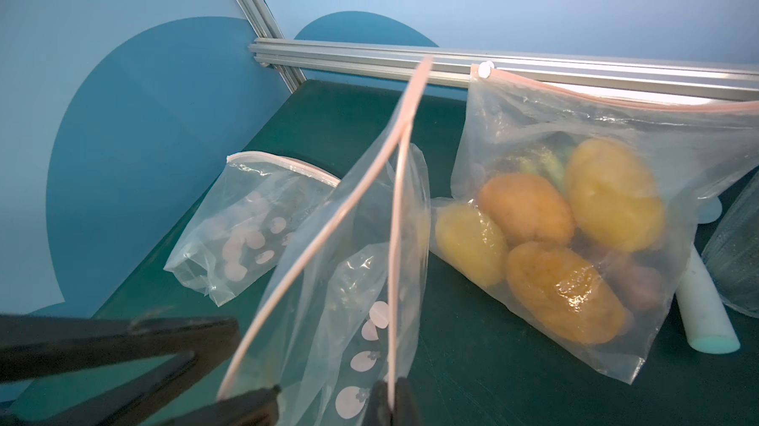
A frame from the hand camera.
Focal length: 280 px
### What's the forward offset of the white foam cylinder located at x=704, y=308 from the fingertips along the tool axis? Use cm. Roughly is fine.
11

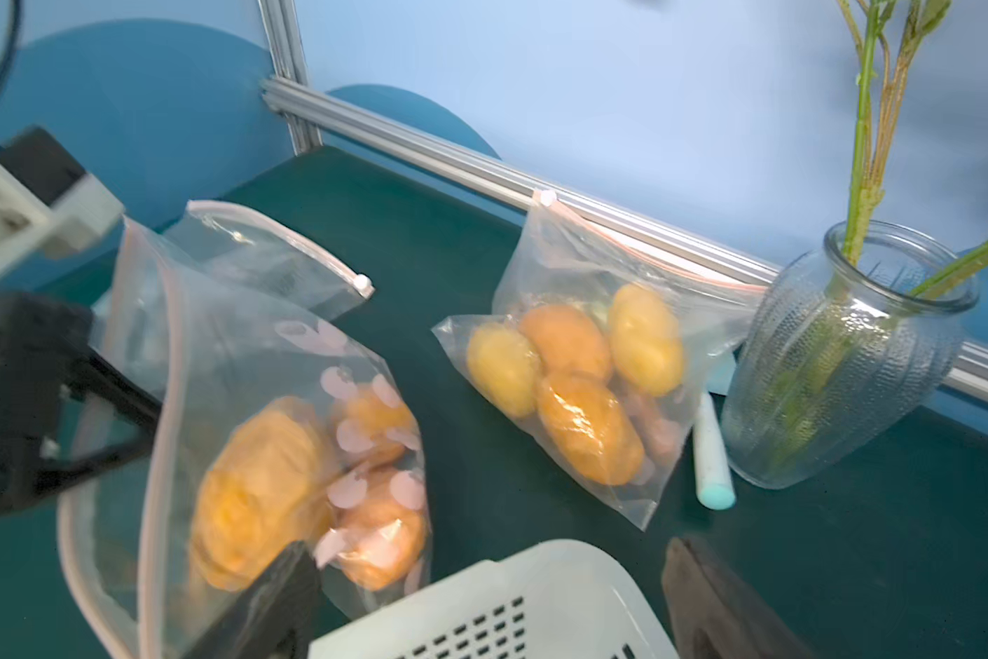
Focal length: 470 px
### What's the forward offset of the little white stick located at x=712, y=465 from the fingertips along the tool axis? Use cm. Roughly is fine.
22

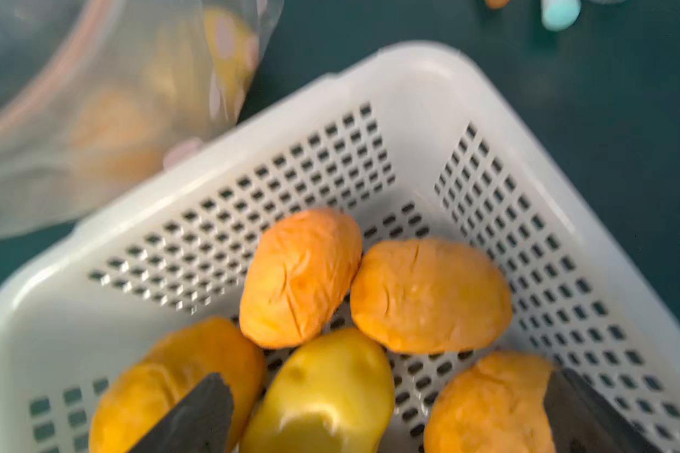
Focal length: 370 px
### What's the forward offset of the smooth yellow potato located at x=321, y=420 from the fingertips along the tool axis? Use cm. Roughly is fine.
6

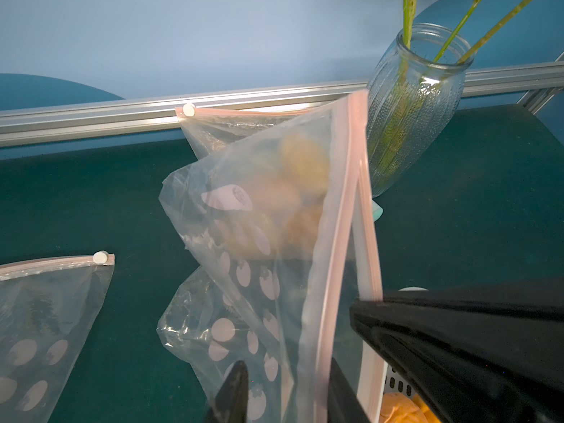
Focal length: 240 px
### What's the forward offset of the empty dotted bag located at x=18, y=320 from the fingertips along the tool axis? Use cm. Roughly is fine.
12

